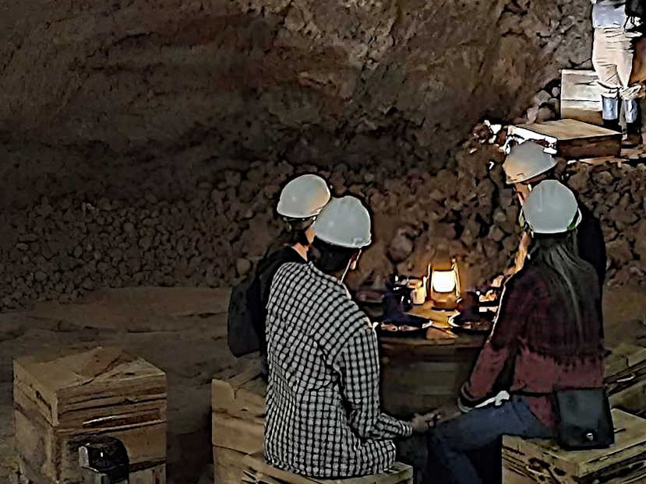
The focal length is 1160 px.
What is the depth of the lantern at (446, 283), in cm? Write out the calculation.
Endpoints: (444, 257), (443, 309)
Real span ≈ 25.8 cm
Span in the image = √((444 - 443)² + (309 - 257)²) = 52 px
Depth = focal length · real span / span in the image = 1160 · 25.8 / 52 = 575.5 cm
